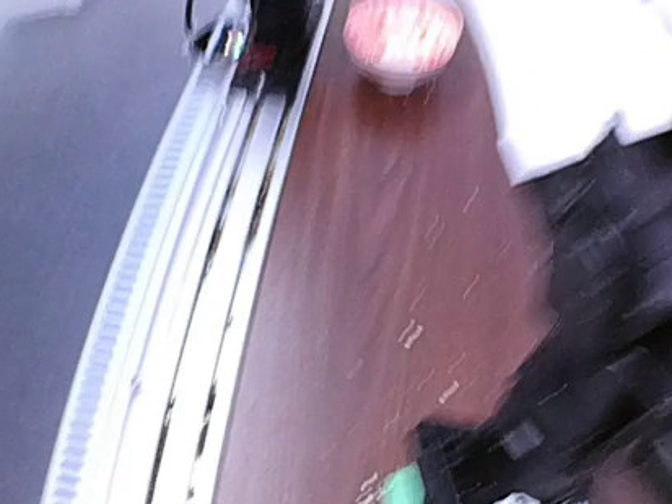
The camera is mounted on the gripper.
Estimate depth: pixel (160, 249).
18.0 in

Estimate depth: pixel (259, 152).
20.3 in

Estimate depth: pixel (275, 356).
16.2 in

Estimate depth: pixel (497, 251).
18.1 in

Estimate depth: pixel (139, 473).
14.1 in

